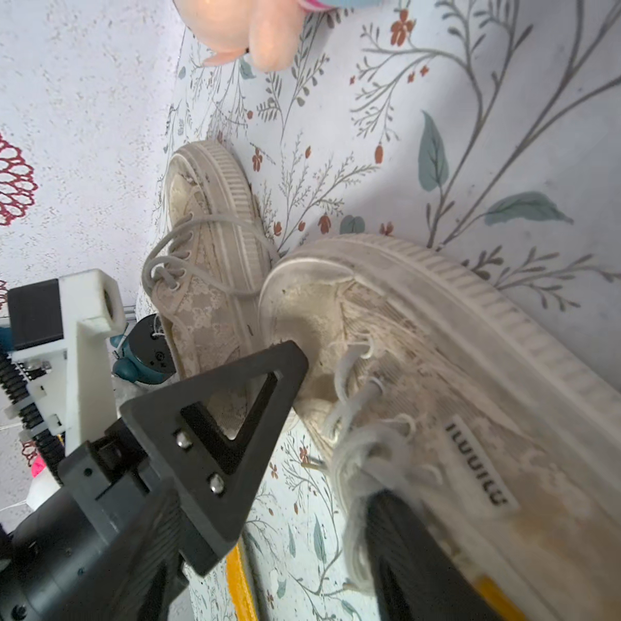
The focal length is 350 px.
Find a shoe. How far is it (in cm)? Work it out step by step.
Pixel: (202, 283)
Edge pixels: (141, 279), (262, 232)
Apparent size = √((262 - 141)² + (279 - 232)²) = 130 px
Physical size ≈ 9.9 cm
Distance from the camera = focal length × physical size / apparent size = 350 × 9.9 / 130 = 26.7 cm
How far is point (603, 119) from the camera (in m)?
0.106
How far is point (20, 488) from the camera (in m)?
0.649
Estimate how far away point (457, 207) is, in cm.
14.6
